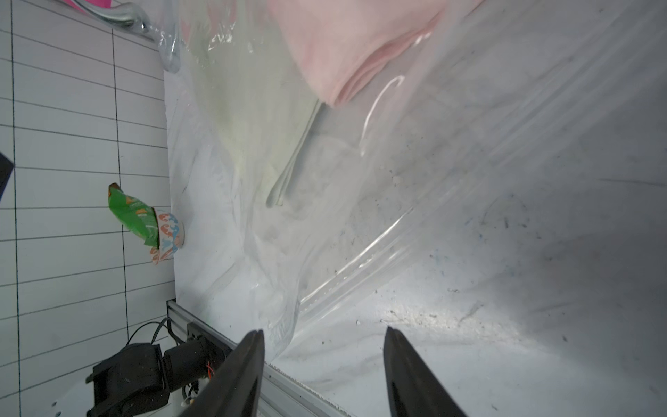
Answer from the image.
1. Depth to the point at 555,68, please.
11.3 centimetres
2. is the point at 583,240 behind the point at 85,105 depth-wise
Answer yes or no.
No
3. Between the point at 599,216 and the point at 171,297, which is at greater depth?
The point at 171,297
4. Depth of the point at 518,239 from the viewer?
12.5 centimetres
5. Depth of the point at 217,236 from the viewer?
41.8 centimetres
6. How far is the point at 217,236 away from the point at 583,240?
44.3 centimetres
